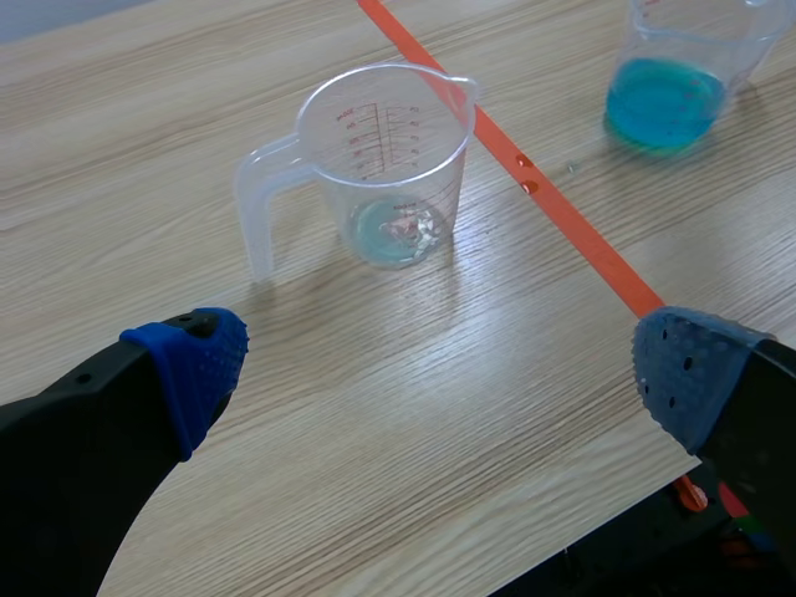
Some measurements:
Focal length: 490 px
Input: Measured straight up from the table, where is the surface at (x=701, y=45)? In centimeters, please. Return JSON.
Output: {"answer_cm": 7.9}
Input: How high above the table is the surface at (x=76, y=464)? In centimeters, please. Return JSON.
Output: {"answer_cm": 18.7}
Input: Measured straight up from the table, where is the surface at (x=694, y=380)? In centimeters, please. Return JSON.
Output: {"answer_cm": 16.7}
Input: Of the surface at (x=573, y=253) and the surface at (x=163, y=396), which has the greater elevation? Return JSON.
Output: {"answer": "surface at (x=163, y=396)"}
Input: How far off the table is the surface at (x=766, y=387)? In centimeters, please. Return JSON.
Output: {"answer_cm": 17.9}
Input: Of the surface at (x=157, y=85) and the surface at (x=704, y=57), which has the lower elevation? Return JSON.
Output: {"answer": "surface at (x=157, y=85)"}
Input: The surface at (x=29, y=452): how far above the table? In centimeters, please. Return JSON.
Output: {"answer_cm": 19.5}
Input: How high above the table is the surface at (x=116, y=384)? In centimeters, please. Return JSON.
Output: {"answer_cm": 18.6}
